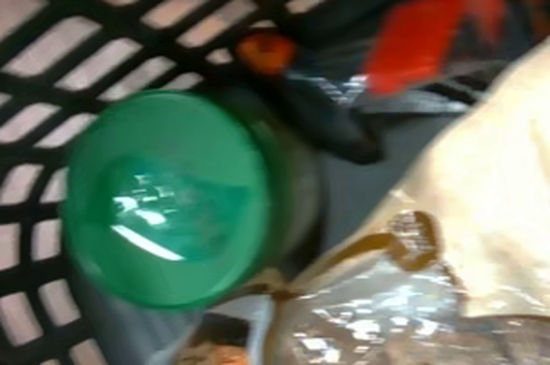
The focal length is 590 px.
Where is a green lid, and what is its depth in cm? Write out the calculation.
Location: (167, 196)
Edge pixels: (166, 93), (166, 308)
Size in the image = 308 - 93 = 215 px
True size ≈ 6.2 cm
Distance = focal length · true size / size in the image = 590 · 6.2 / 215 = 17.0 cm
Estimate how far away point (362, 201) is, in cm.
24.1
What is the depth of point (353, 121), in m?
0.21
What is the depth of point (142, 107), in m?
0.17
